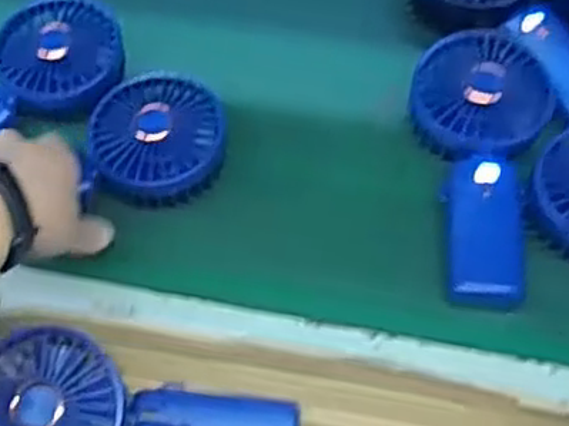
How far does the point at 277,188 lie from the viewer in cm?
58.6

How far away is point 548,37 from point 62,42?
12.87 inches

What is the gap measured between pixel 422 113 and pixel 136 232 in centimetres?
19.9

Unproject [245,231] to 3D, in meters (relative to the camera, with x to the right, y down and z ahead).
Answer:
(-0.025, 0.012, 0.578)

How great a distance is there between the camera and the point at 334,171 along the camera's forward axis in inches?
23.18

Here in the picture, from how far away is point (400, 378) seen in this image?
1.608 ft

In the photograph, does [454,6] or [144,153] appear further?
[454,6]

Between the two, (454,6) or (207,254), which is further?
(454,6)

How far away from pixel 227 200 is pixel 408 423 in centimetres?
18.3

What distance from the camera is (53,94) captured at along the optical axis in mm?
599

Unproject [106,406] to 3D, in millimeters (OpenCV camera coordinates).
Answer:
(-93, 102, 465)

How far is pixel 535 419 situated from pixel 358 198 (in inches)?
6.81

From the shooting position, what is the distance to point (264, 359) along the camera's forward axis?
50.1 centimetres

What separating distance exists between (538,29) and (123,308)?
0.336 metres

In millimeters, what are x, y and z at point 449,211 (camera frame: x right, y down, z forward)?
(100, -1, 571)

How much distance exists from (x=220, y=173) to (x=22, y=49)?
16.4cm

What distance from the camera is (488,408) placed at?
485 millimetres

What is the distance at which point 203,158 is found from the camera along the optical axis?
0.571 m

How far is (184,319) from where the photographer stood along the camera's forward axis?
54.4 cm

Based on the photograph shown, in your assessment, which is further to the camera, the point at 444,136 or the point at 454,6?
the point at 454,6

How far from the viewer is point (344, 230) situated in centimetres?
57.6
